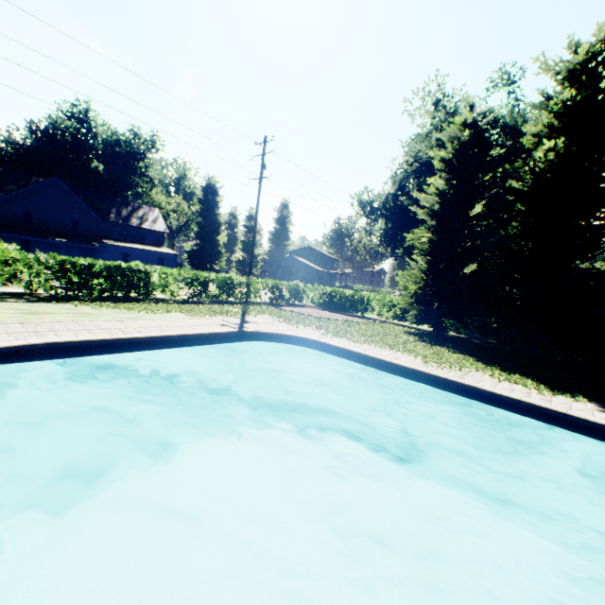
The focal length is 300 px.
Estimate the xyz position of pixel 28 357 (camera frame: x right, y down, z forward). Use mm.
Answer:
(-6022, 1217, 6656)

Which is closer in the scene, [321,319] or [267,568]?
[267,568]

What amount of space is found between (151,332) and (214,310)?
6.01 m

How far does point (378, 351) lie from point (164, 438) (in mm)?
7402

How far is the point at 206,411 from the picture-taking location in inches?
412

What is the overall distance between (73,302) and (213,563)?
11216 mm

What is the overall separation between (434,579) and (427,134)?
3232 cm

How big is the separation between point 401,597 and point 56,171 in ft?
222

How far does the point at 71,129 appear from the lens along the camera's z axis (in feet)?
188

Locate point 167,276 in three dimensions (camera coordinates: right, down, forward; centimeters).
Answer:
(-726, -140, 1631)

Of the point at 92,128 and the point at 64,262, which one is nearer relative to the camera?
the point at 64,262

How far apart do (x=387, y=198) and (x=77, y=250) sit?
42.6 meters

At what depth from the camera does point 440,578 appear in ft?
17.1

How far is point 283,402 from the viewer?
11.8m

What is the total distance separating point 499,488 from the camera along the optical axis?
24.5 ft

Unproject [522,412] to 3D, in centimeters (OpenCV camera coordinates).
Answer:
(524, 263, 721)

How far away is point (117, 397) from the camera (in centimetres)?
820

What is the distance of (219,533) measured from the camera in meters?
5.75

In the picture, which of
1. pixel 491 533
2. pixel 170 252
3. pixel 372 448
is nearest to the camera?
pixel 491 533

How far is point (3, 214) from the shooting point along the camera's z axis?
36.8m

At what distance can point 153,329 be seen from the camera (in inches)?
376

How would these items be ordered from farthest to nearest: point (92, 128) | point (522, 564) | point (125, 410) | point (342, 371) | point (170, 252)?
point (92, 128), point (170, 252), point (342, 371), point (125, 410), point (522, 564)
